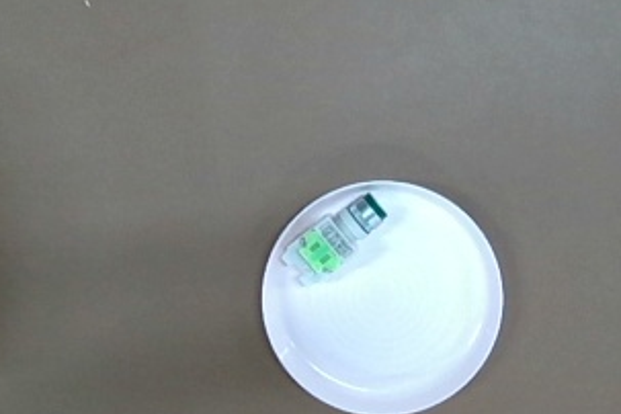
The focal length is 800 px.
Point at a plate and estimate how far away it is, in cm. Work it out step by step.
Location: (386, 339)
Endpoints: (263, 298), (503, 298)
Apparent span = 503 − 263 = 240 px
Actual span ≈ 18.4 cm
Distance = focal length × actual span ÷ apparent span = 800 × 18.4 ÷ 240 = 61.3 cm
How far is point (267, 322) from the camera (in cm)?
61.0
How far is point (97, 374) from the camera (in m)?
0.64
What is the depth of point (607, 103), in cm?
60.2
